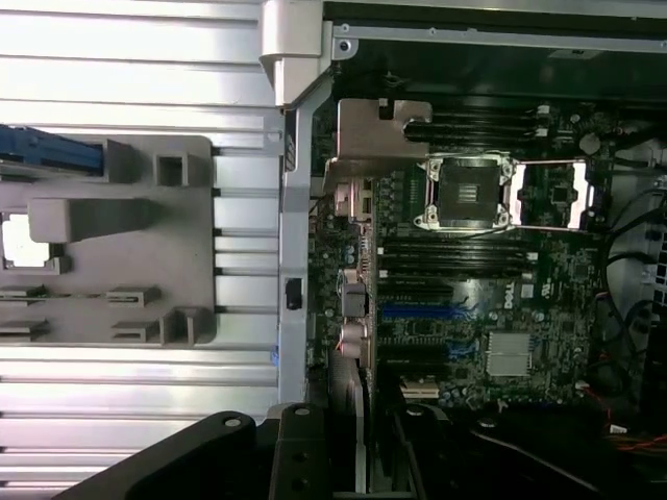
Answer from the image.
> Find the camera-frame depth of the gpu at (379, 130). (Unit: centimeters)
10.9 cm
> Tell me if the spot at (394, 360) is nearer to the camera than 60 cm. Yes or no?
yes
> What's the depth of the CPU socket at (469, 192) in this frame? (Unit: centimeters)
39.0 cm
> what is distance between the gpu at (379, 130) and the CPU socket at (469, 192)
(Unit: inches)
12.1 in
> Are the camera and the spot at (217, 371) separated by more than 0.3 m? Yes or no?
yes
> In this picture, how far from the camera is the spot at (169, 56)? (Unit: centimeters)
38.7 cm
